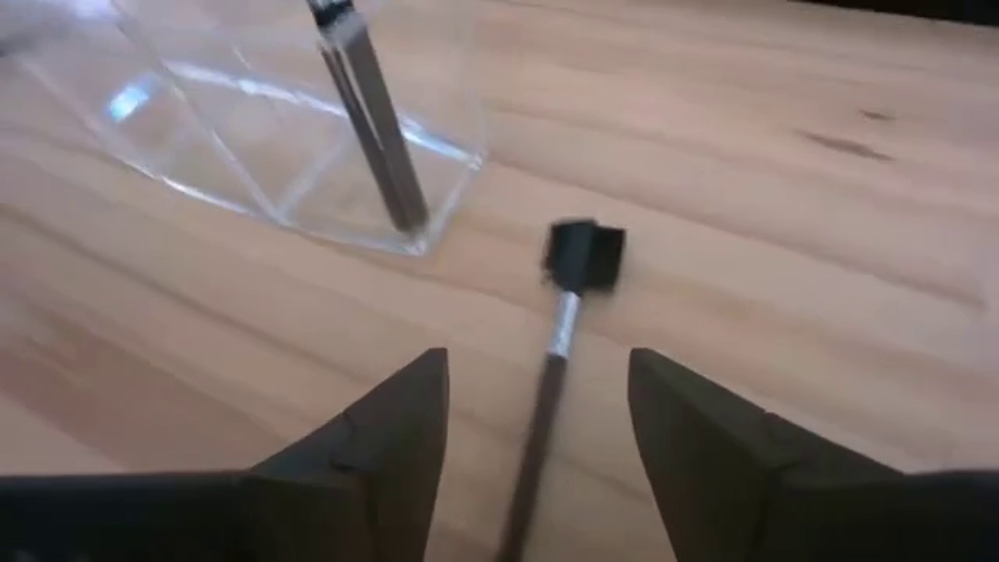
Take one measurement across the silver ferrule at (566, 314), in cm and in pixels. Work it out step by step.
True size ≈ 2.1 cm
Endpoints: (558, 354), (572, 291)
Size in pixels = √((572 − 558)² + (354 − 291)²) = 65 px
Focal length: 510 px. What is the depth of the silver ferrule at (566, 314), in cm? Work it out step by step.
Distance = focal length × true size / size in pixels = 510 × 2.1 / 65 = 16.5 cm
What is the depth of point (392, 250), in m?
0.178
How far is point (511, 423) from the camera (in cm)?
14.3
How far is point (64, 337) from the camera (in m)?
0.172
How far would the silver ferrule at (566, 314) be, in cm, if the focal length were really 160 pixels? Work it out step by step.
Distance = focal length × true size / size in pixels = 160 × 2.1 / 65 = 5.2 cm
